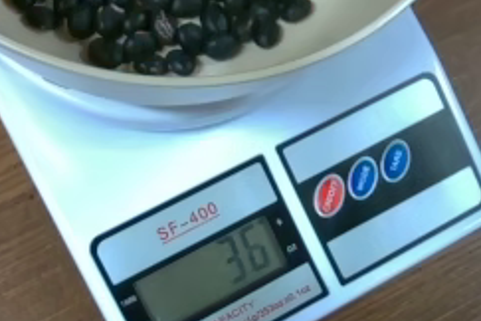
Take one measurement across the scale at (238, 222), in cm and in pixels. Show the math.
Physical size ≈ 14.9 cm
Edge pixels: (54, 217), (417, 28)
Size in the image = √((417 - 54)² + (217 - 28)²) = 409 px
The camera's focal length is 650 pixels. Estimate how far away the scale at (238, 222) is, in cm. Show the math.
Distance = focal length · physical size / size in the image = 650 · 14.9 / 409 = 23.7 cm
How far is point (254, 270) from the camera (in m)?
0.227
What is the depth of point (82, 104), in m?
0.208
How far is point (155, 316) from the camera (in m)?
0.220
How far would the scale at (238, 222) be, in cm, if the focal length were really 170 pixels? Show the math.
Distance = focal length · physical size / size in the image = 170 · 14.9 / 409 = 6.2 cm
